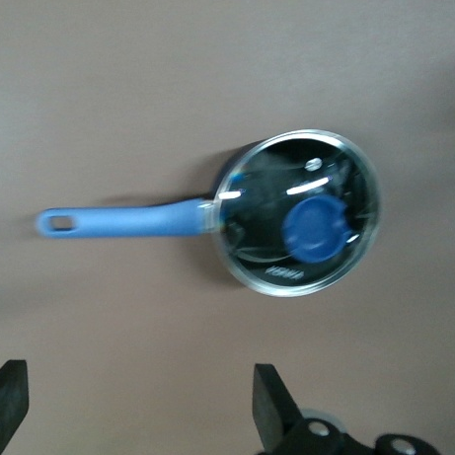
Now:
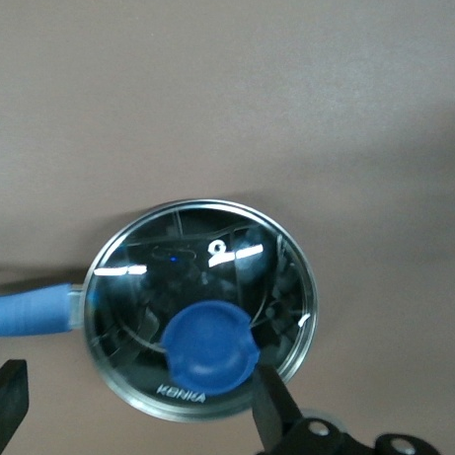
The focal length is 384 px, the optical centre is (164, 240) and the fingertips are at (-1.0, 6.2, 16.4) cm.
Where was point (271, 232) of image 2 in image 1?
[347, 155]
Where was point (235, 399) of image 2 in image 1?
[329, 273]
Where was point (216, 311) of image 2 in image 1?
[320, 202]
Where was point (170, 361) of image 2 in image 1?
[289, 240]
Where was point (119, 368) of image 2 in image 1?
[241, 259]
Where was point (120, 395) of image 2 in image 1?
[242, 278]
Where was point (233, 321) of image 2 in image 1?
[331, 209]
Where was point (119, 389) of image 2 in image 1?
[242, 273]
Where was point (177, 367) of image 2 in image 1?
[294, 243]
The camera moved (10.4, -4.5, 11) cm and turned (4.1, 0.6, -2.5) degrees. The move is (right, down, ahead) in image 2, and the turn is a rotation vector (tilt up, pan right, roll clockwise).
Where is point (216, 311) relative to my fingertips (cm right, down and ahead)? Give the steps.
Match in image 1: (320, 202)
Lens distortion: small
Without the rotation = (320, 202) rotated by (-4.1, -0.6, 2.5) degrees = (316, 236)
Disparity in x = 316 - 216 = 100 px
Pixels from centre = 316 - 164 = 152 px
Depth = (focal length * move right - pixels from centre * move ahead) / disparity = (384 * 10.4 - 152 * 11) / 100 = (3993.6 - 1672) / 100 = 2321.6 / 100 = 23.2 cm
Right of the camera = (x - centre x) * depth / focal length = (216 - 164) * 23.2 / 384 = 3.1 cm
Down from the camera = (y - centre y) * depth / focal length = (311 - 240) * 23.2 / 384 = 4.3 cm
Offset = (right, down, depth) - fingertips = (3.1, 4.3, 23.2) - (-1.0, 6.2, 16.4) = (4.1, -1.9, 6.8) cm
Is that point where the fingertips would close? no
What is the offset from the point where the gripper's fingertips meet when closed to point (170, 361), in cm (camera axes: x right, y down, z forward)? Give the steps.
Match in image 1: (289, 240)
Lens distortion: small
Without the rotation = (289, 240) rotated by (-4.1, -0.6, 2.5) degrees = (284, 273)
Disparity in x = 284 - 170 = 114 px
Pixels from centre = 284 - 164 = 120 px
Depth = (focal length * move right - pixels from centre * move ahead) / disparity = (384 * 10.4 - 120 * 11) / 114 = (3993.6 - 1320) / 114 = 2673.6 / 114 = 23.5 cm
Right of the camera = (x - centre x) * depth / focal length = (170 - 164) * 23.5 / 384 = 0.4 cm
Down from the camera = (y - centre y) * depth / focal length = (361 - 240) * 23.5 / 384 = 7.4 cm
Offset = (right, down, depth) - fingertips = (0.4, 7.4, 23.5) - (-1.0, 6.2, 16.4) = (1.4, 1.2, 7.1) cm
Is that point where the fingertips would close? no
